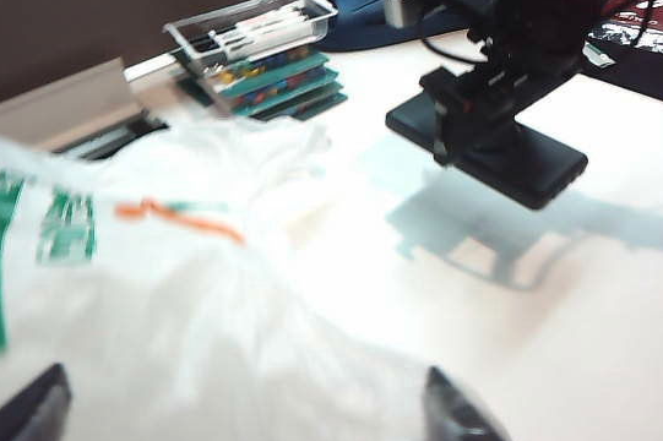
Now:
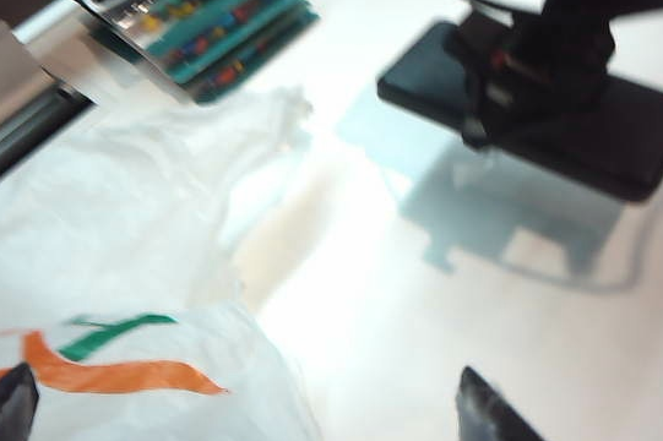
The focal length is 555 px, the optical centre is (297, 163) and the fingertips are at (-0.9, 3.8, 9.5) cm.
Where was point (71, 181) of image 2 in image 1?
[156, 159]
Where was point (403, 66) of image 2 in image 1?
[405, 108]
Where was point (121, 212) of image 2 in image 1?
[188, 182]
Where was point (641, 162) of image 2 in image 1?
[539, 181]
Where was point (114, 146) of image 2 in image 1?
[190, 139]
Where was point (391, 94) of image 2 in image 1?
[394, 125]
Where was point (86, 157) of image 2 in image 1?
[168, 145]
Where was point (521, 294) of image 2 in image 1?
[457, 281]
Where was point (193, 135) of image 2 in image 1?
[248, 137]
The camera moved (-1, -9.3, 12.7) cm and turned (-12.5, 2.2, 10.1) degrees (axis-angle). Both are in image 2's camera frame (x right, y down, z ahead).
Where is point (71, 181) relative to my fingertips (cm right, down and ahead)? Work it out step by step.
Same point in image 1: (156, 159)
Lens distortion: small
Corrected for the turn = (156, 159) rotated by (12.5, -2.2, -10.1) degrees = (121, 64)
Disparity in y = 64 - 181 = -117 px
Pixels from centre = 64 - 163 = -99 px
Depth = (focal length · move down - pixels from centre · move ahead) / disparity = (555 · (-9.3) - (-99) · 12.7) / (-117) = (-5161.5 - (-1257.3)) / (-117) = -3904.2 / (-117) = 33.4 cm
Right of the camera = (x - centre x) · depth / focal length = (71 - 297) · 33.4 / 555 = -13.6 cm
Down from the camera = (y - centre y) · depth / focal length = (181 - 163) · 33.4 / 555 = 1.1 cm
From the fingertips = (right, down, depth) - fingertips = (-13.6, 1.1, 33.4) - (-0.9, 3.8, 9.5) = (-12.7, -2.7, 23.9) cm
Would the fingertips close on that exact spot? no
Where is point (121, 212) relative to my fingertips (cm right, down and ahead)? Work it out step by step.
Same point in image 1: (188, 182)
Lens distortion: small
Corrected for the turn = (188, 182) rotated by (12.5, -2.2, -10.1) degrees = (159, 81)
Disparity in y = 81 - 212 = -131 px
Pixels from centre = 81 - 163 = -82 px
Depth = (focal length · move down - pixels from centre · move ahead) / disparity = (555 · (-9.3) - (-82) · 12.7) / (-131) = (-5161.5 - (-1041.4)) / (-131) = -4120.1 / (-131) = 31.5 cm
Right of the camera = (x - centre x) · depth / focal length = (121 - 297) · 31.5 / 555 = -10.0 cm
Down from the camera = (y - centre y) · depth / focal length = (212 - 163) · 31.5 / 555 = 2.8 cm
From the fingertips = (right, down, depth) - fingertips = (-10.0, 2.8, 31.5) - (-0.9, 3.8, 9.5) = (-9.1, -1.0, 22.0) cm
Would the fingertips close on that exact spot? no
